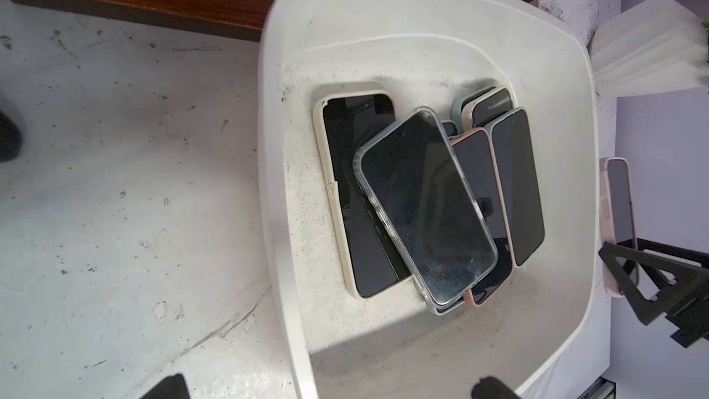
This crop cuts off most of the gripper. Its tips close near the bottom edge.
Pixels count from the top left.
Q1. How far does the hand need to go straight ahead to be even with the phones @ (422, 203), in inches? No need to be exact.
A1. 6 in.

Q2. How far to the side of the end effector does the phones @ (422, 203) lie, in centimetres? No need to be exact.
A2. Right by 7 cm.

